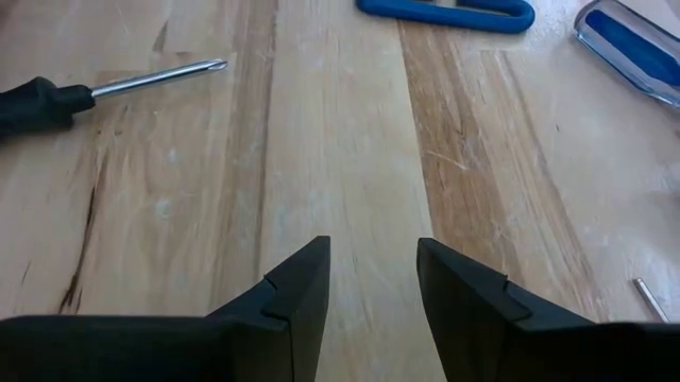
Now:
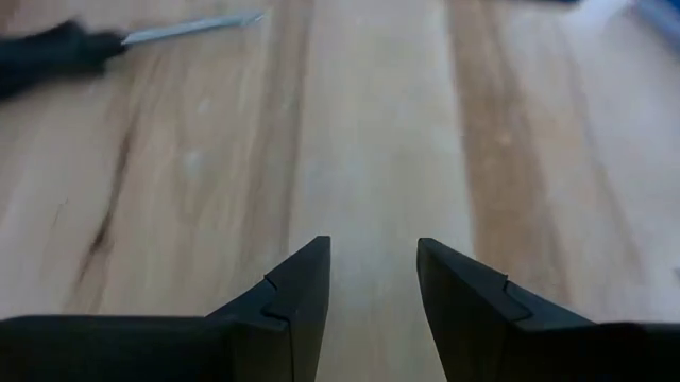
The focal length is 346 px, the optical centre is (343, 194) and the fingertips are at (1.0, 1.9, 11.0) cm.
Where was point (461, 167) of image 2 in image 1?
[424, 195]
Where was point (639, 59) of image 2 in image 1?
[582, 85]
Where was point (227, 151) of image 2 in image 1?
[196, 195]
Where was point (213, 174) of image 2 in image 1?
[182, 220]
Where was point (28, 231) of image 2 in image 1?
out of view
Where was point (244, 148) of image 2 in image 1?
[213, 191]
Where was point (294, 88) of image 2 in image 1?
[260, 131]
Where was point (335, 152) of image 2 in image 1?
[302, 189]
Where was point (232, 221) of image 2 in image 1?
[203, 265]
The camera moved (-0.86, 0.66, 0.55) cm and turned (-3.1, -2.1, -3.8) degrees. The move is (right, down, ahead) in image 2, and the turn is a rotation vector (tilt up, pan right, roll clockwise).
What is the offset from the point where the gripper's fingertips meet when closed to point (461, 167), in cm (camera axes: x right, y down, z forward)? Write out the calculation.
In image 1: (424, 195)
Lens distortion: small
Corrected for the turn = (424, 195) rotated by (3.1, 2.1, 3.8) degrees = (438, 182)
Parallax in x = 438 - 461 = -23 px
Pixels from centre = 438 - 343 = 95 px
Depth = (focal length · move right - pixels from centre · move ahead) / parallax = (346 · (-0.86) - 95 · 0.55) / (-23) = (-297.56 - 52.25) / (-23) = -349.81 / (-23) = 15.2 cm
Right of the camera = (x - centre x) · depth / focal length = (461 - 343) · 15.2 / 346 = 5.2 cm
Down from the camera = (y - centre y) · depth / focal length = (167 - 194) · 15.2 / 346 = -1.2 cm
Offset = (right, down, depth) - fingertips = (5.2, -1.2, 15.2) - (1.0, 1.9, 11.0) = (4.2, -3.1, 4.2) cm
Between the fingers? no
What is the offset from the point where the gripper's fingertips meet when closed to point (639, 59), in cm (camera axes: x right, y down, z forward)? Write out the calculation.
In image 1: (582, 85)
Lens distortion: small
Corrected for the turn = (582, 85) rotated by (3.1, 2.1, 3.8) degrees = (613, 78)
Parallax in x = 613 - 639 = -26 px
Pixels from centre = 613 - 343 = 270 px
Depth = (focal length · move right - pixels from centre · move ahead) / parallax = (346 · (-0.86) - 270 · 0.55) / (-26) = (-297.56 - 148.5) / (-26) = -446.06 / (-26) = 17.2 cm
Right of the camera ≈ 14.9 cm
Down from the camera ≈ -6.8 cm
Offset = (right, down, depth) - fingertips = (14.9, -6.8, 17.2) - (1.0, 1.9, 11.0) = (13.9, -8.7, 6.2) cm
Between the fingers? no
